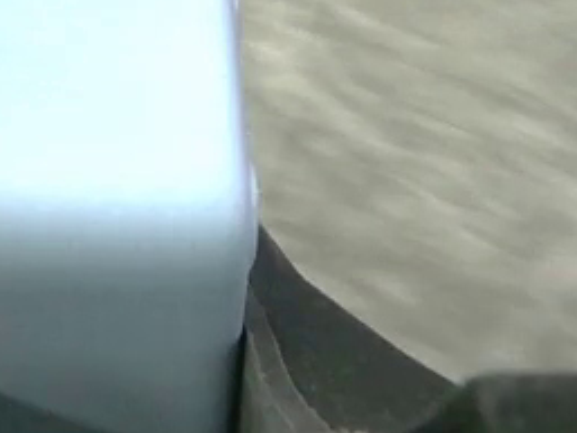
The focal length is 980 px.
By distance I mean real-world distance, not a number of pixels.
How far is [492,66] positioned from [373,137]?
0.08 metres

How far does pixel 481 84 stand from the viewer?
495 mm

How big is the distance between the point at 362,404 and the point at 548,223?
0.41m

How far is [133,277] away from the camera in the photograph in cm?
8.3

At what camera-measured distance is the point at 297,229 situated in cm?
44.4

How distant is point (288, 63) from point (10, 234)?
1.350ft

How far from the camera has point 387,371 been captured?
0.09 m

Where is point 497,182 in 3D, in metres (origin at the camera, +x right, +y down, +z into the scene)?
(0.095, -0.017, 0.471)

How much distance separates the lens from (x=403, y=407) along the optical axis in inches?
3.03

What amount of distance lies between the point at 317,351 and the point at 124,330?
17 millimetres

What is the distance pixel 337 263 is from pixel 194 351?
1.153 feet

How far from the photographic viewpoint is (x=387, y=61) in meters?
0.49

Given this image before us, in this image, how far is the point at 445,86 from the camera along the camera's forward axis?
19.35 inches

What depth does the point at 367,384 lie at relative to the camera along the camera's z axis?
8.1 centimetres

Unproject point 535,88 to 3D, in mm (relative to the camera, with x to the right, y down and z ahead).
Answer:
(121, -64, 499)

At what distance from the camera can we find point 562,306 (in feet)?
1.48

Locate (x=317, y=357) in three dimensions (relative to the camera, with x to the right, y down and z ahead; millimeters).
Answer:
(2, 12, 87)
